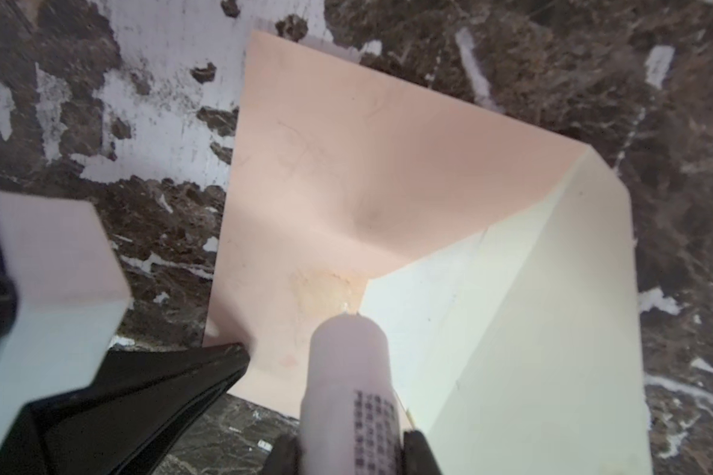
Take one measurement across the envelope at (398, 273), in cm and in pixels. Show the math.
Real size ≈ 17.0 cm
Edge pixels: (224, 212), (642, 358)
Size in the image = √((642 − 224)² + (358 − 212)²) = 443 px
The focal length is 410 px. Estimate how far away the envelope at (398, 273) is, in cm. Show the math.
Distance from the camera = focal length × real size / size in the image = 410 × 17.0 / 443 = 15.7 cm
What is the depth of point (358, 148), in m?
0.141
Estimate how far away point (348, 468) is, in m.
0.081
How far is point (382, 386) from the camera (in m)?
0.097
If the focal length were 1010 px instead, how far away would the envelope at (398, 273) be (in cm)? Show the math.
Distance from the camera = focal length × real size / size in the image = 1010 × 17.0 / 443 = 38.8 cm
